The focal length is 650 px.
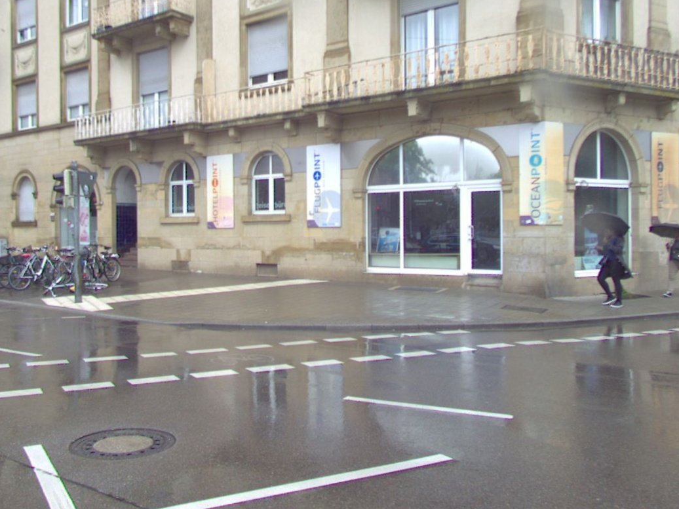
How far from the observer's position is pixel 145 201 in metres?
21.8

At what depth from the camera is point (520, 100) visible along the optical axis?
592 inches

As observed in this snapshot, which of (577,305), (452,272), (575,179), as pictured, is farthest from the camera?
(452,272)

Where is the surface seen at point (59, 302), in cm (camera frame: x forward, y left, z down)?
(1493, 667, 111)

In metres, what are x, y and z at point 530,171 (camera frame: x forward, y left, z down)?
(14.94, -4.15, -1.78)

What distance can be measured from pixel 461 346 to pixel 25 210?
19.2m

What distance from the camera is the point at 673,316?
548 inches

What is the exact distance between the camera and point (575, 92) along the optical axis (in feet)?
50.1

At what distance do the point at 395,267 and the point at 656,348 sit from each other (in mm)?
6422

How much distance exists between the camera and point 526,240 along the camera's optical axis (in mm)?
15093

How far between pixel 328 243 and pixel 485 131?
5009 mm

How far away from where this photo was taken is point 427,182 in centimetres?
1652

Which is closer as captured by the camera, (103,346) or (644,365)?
(644,365)

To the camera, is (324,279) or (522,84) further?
(324,279)

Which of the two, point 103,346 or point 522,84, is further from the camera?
point 103,346

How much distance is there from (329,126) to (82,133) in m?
10.3

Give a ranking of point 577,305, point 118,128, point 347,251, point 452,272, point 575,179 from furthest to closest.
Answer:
1. point 118,128
2. point 347,251
3. point 452,272
4. point 575,179
5. point 577,305

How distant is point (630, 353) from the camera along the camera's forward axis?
14.2m

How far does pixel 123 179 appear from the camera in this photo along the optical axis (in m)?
23.2

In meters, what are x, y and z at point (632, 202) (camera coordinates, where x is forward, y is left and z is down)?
(16.83, -7.05, -1.25)

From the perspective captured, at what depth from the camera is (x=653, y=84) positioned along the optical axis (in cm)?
1592

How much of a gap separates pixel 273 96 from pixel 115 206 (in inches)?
319

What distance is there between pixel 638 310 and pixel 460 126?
542 centimetres
